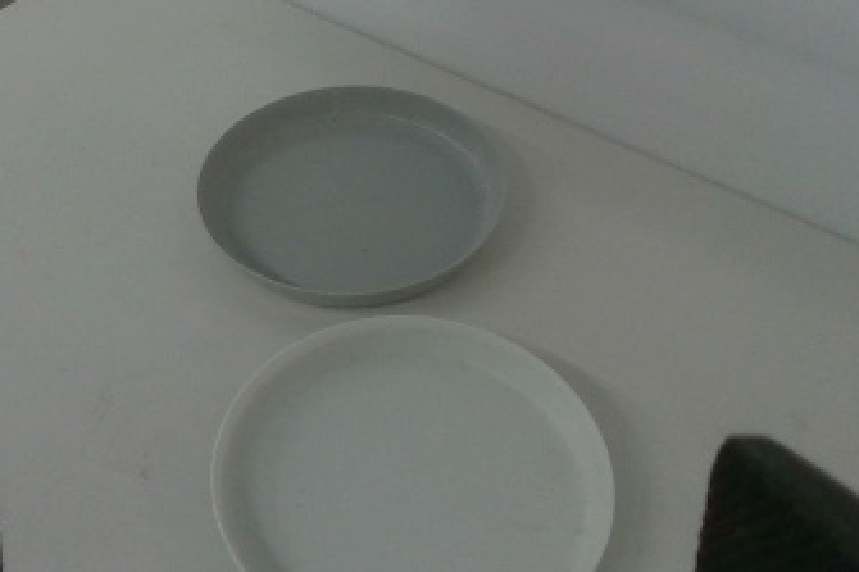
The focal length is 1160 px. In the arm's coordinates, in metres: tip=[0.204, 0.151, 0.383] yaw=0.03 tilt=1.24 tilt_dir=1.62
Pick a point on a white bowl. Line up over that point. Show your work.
White bowl: at (414, 488)
Where the gripper would land: below the picture
Gap right in the picture ≈ 0.032 m
Gap up in the picture ≈ 0.280 m
Picture right, in the arm's axes = (cos(yaw), sin(yaw)) = (cos(0.03), sin(0.03)) = (1.000, 0.030)
Picture up, in the arm's axes = (-sin(yaw), cos(yaw)) = (-0.030, 1.000)
Move = gap right × picture right + gap up × picture up = 0.032 × (1.000, 0.030) + 0.280 × (-0.030, 1.000) = (0.024, 0.281) m
Target = tip + move = (0.204, 0.151) + (0.024, 0.281) = (0.228, 0.432) m
Distance to move = √(0.024² + 0.281²) = 0.282 m
Already lined up (within 0.02 m)? 0.282 ≥ 0.02, so no
